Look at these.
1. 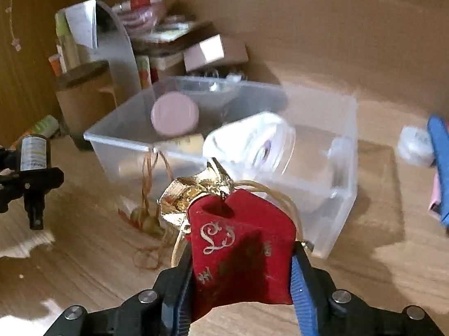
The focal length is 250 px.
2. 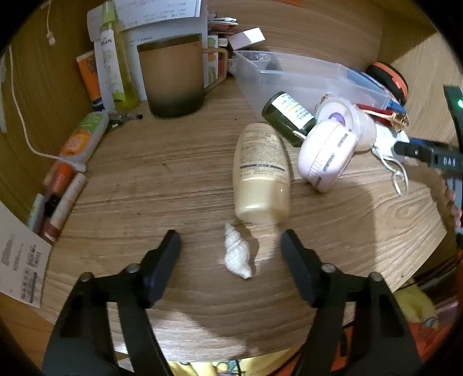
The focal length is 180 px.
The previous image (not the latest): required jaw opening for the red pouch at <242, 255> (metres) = 0.042
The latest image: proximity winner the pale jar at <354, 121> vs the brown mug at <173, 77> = pale jar
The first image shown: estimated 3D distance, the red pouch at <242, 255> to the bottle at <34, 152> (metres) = 0.211
